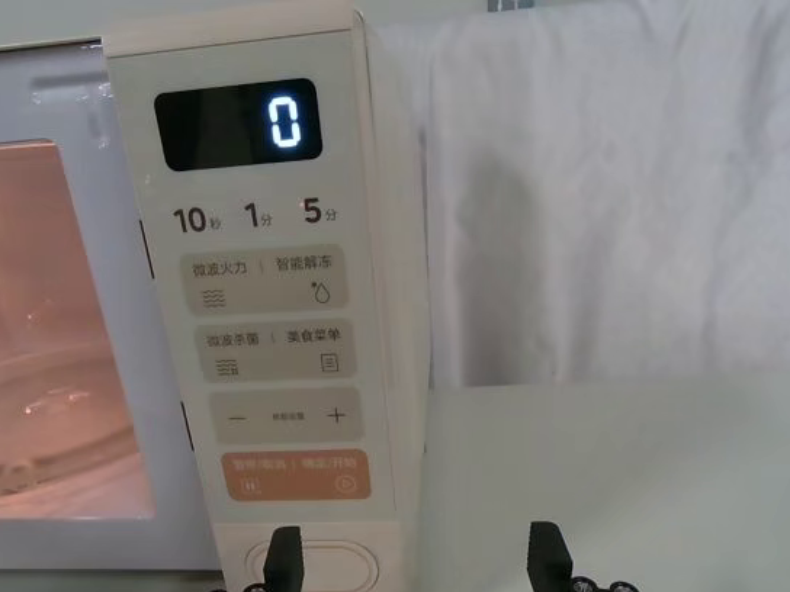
true width of the display = 0.023 meters
the cream pill-shaped button at (341, 566) camera distance = 0.243 meters
distance from the cream pill-shaped button at (341, 566) to the display at (262, 122) = 0.177 meters
the display z-depth = 0.180 meters
the display major axis length = 0.052 meters
